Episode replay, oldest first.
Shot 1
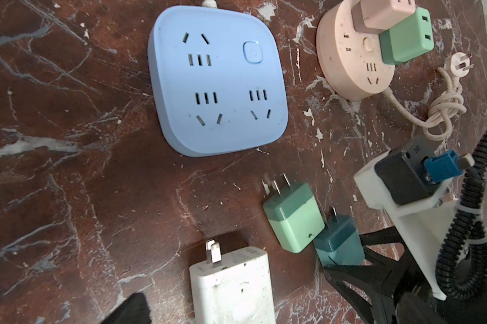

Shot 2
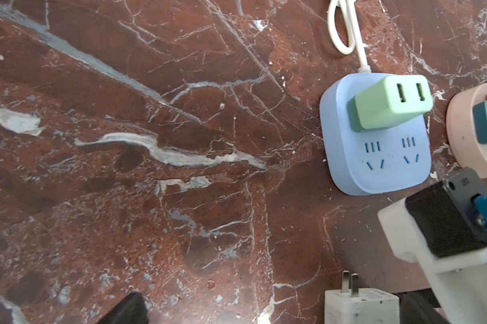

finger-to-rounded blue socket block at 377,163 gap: 6.3 in.
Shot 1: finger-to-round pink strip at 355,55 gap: 10.0 in.
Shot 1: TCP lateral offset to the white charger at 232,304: Left by 1.1 in.
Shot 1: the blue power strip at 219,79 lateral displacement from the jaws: Left by 1.5 in.
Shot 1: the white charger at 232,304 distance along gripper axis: 2.4 in.
